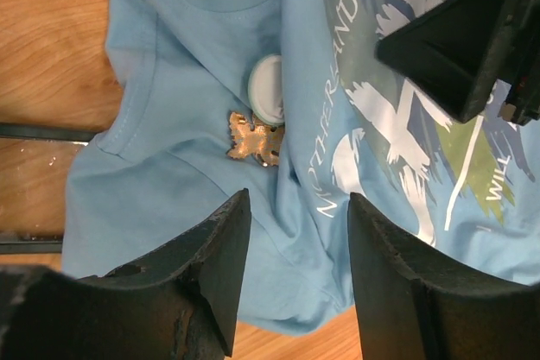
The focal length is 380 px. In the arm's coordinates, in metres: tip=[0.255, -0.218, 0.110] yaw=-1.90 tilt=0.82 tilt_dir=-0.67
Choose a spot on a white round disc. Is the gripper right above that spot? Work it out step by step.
White round disc: pixel (267, 88)
Where the gripper would land: (250, 167)
Offset right in the image ≈ 0.008 m
Offset up in the image ≈ 0.047 m
Image right, in the arm's axes = (cos(yaw), sin(yaw)) = (cos(-1.90), sin(-1.90)) = (-0.323, -0.946)
Image up, in the arm's axes = (-sin(yaw), cos(yaw)) = (0.946, -0.323)
Move = offset right × image right + offset up × image up = 0.008 × (-0.323, -0.946) + 0.047 × (0.946, -0.323) = (0.042, -0.023) m
Target = tip + move = (0.255, -0.218) + (0.042, -0.023) = (0.297, -0.241) m
Distance to move = √(0.042² + (-0.023)²) = 0.048 m
Lined up (within 0.02 m)? 0.048 ≥ 0.02, so no
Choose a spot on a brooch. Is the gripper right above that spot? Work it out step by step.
Brooch: pixel (254, 137)
Where the gripper would land: (250, 167)
Offset right in the image ≈ 0.004 m
Offset up in the image ≈ 0.017 m
Image right, in the arm's axes = (cos(yaw), sin(yaw)) = (cos(-1.90), sin(-1.90)) = (-0.323, -0.946)
Image up, in the arm's axes = (-sin(yaw), cos(yaw)) = (0.946, -0.323)
Move = offset right × image right + offset up × image up = 0.004 × (-0.323, -0.946) + 0.017 × (0.946, -0.323) = (0.015, -0.009) m
Target = tip + move = (0.255, -0.218) + (0.015, -0.009) = (0.270, -0.227) m
Distance to move = √(0.015² + (-0.009)²) = 0.017 m
Lined up (within 0.02 m)? 0.017 < 0.02, so yes
